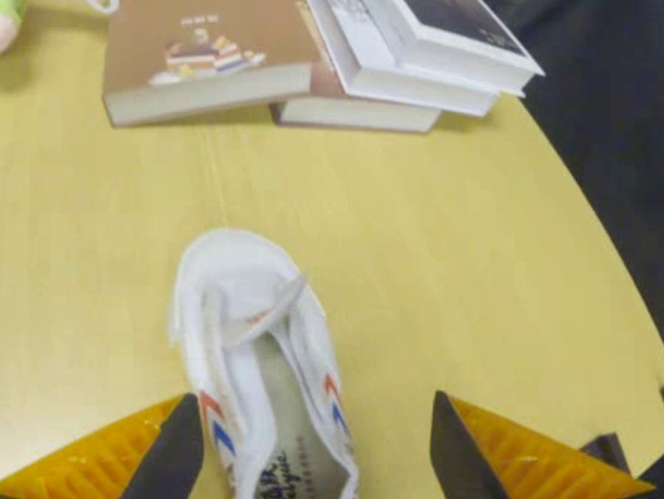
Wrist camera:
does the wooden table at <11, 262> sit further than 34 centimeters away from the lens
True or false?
False.
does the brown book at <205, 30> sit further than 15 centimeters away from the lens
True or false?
True.
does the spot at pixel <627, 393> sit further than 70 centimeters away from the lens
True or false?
False.
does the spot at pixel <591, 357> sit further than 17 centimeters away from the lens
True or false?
True.
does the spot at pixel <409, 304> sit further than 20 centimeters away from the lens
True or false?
True.
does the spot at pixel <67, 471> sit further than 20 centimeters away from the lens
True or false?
False.
